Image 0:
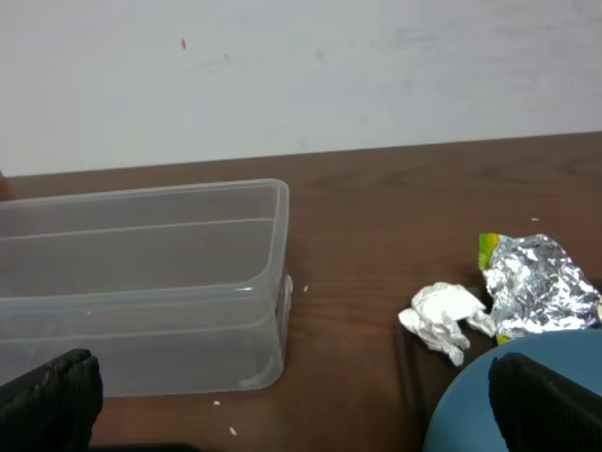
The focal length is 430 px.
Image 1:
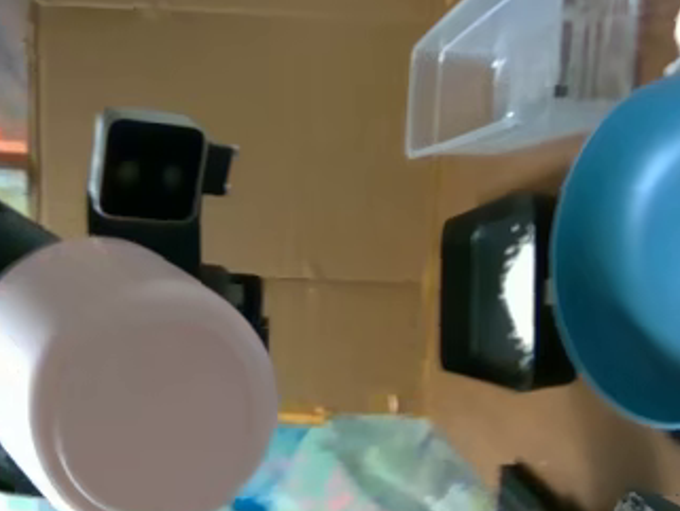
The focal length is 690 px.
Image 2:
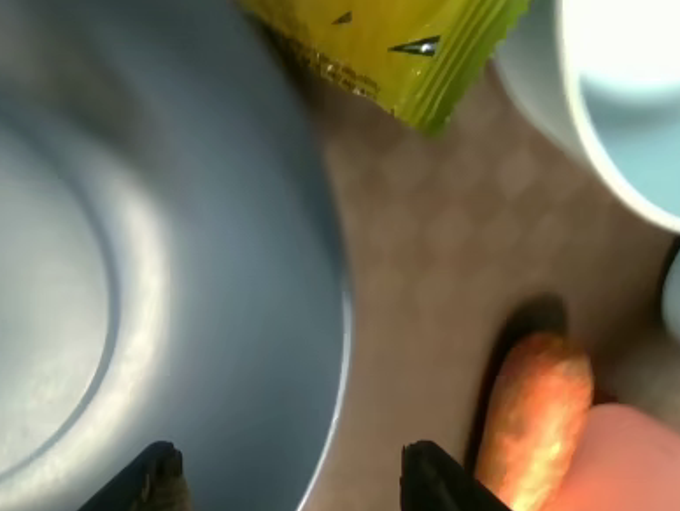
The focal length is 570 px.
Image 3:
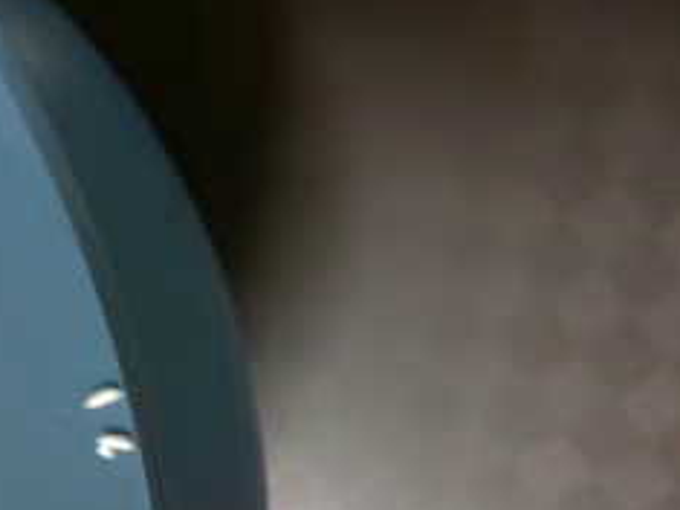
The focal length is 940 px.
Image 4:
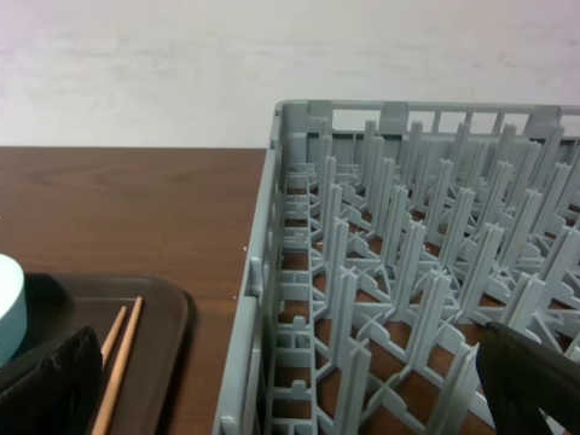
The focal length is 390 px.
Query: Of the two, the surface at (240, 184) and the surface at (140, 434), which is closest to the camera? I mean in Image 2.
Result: The surface at (240, 184)
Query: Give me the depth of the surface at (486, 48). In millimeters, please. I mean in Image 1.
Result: 800 millimetres
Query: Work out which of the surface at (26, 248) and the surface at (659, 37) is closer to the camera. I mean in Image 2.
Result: The surface at (26, 248)
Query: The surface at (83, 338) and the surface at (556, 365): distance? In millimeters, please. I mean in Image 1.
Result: 540 millimetres
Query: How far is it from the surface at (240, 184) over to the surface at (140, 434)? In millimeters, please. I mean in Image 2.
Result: 81 millimetres
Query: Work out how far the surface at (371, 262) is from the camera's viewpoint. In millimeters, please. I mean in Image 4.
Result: 352 millimetres
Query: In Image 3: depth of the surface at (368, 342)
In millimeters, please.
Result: 204 millimetres
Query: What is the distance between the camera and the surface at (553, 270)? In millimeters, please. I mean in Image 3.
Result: 202 millimetres
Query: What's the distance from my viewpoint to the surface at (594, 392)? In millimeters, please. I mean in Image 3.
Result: 206 millimetres
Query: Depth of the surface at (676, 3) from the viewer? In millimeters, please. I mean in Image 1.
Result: 514 millimetres
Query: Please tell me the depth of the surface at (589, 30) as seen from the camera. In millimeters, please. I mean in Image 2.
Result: 159 millimetres
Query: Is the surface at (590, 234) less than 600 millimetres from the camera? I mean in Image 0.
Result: Yes
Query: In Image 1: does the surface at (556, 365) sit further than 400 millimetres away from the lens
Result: Yes
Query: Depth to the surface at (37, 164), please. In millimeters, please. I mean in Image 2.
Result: 123 millimetres
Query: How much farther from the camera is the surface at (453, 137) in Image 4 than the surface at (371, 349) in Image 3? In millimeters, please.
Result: 246 millimetres
